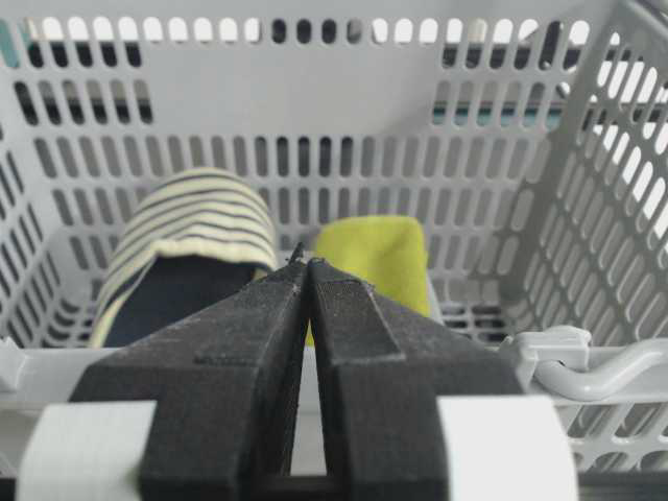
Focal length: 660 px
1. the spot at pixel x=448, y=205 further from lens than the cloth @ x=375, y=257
Yes.
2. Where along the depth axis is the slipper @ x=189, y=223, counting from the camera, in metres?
0.413 m.
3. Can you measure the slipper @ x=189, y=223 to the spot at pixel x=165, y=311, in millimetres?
57 mm.
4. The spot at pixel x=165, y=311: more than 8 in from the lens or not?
Yes.
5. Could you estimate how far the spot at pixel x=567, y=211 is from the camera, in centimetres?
46.6 cm.
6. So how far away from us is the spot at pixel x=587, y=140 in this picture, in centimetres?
43.1 cm.
